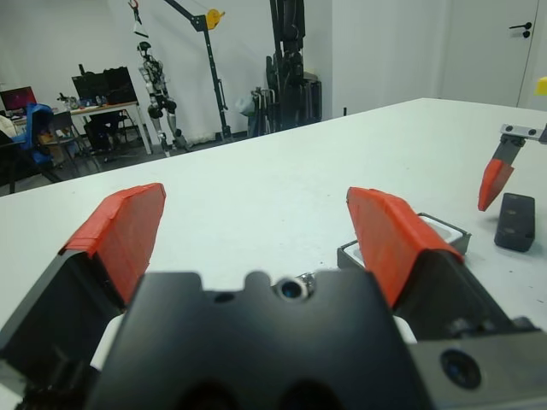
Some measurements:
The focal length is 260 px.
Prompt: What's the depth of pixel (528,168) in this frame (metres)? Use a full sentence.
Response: Pixel (528,168) lies at roughly 0.362 metres from the camera.

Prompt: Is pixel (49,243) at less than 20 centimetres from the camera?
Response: no

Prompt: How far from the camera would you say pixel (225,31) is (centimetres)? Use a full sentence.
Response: The camera sees pixel (225,31) at a depth of 228.9 centimetres.

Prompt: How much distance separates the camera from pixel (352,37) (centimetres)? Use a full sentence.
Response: Pixel (352,37) lies at roughly 187.1 centimetres from the camera.

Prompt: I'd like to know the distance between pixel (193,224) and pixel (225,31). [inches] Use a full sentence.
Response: The real-world distance between pixel (193,224) and pixel (225,31) is approximately 101.5 inches.

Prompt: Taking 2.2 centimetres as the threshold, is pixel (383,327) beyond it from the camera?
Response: yes

